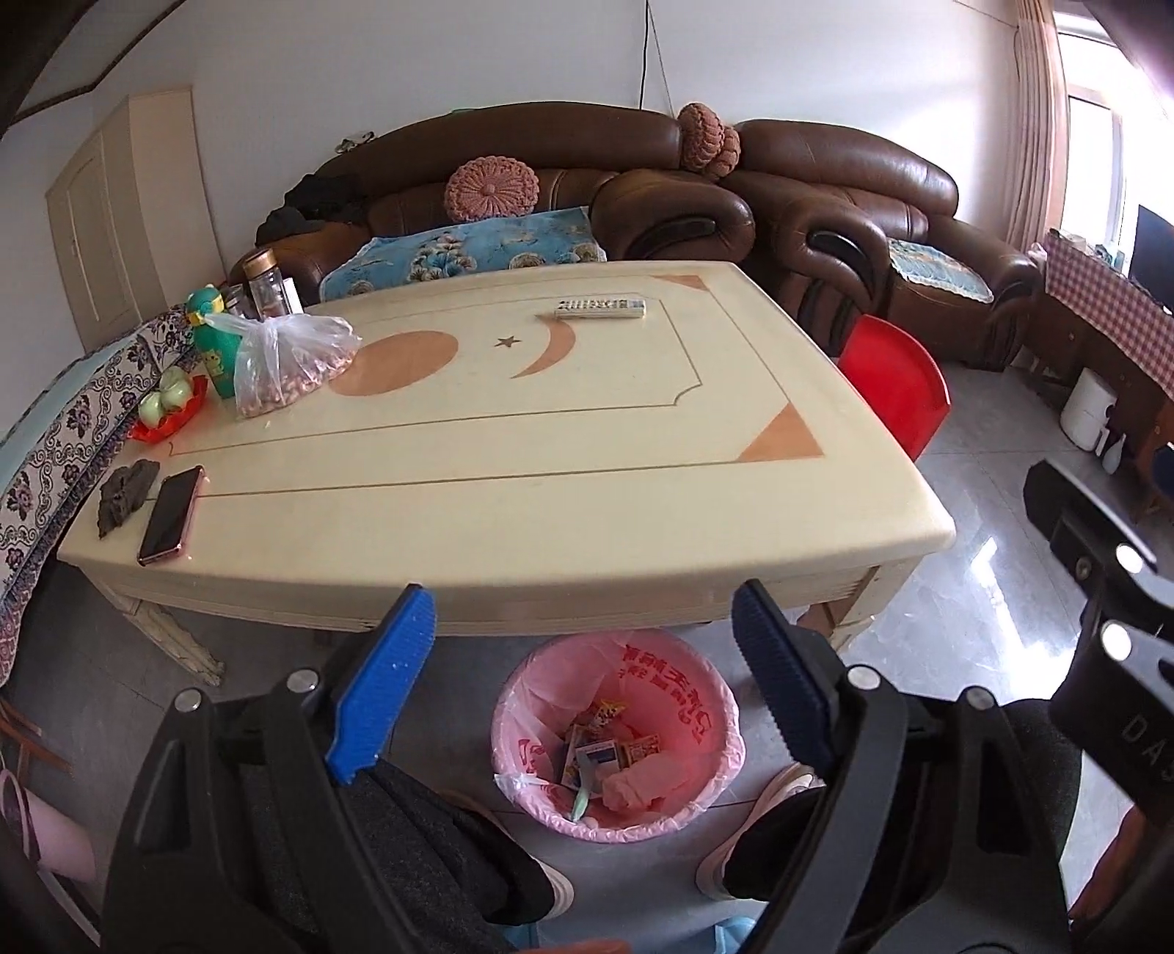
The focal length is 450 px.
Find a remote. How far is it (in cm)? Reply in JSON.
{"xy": [600, 307], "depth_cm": 67.0}
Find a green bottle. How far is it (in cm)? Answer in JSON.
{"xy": [213, 342], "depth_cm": 53.1}
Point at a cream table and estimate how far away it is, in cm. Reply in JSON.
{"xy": [558, 514], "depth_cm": 38.3}
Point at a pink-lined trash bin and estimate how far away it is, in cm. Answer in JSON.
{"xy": [508, 723], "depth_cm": 43.7}
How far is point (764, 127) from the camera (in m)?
1.460
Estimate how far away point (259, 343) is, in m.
0.518
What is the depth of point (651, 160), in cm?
152.1
